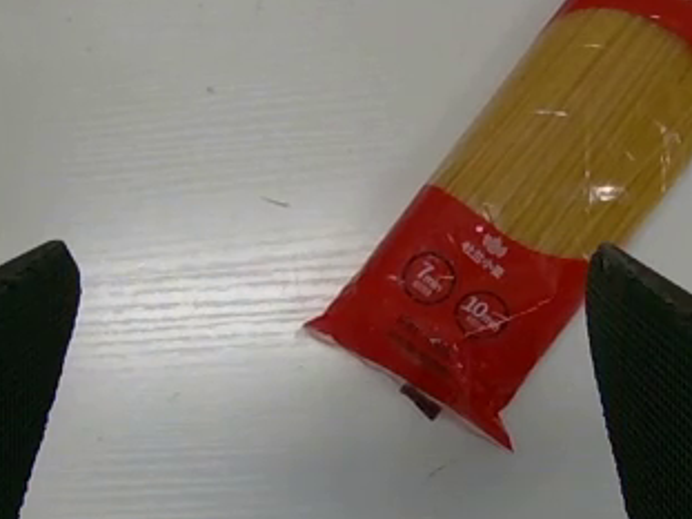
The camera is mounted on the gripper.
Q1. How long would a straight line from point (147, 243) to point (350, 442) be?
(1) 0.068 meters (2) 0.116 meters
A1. (2)

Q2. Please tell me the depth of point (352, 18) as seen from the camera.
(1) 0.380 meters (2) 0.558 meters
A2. (1)

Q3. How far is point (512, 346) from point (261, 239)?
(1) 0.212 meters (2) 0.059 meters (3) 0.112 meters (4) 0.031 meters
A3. (3)

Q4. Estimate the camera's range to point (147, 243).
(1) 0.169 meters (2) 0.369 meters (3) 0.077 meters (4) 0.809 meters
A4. (2)

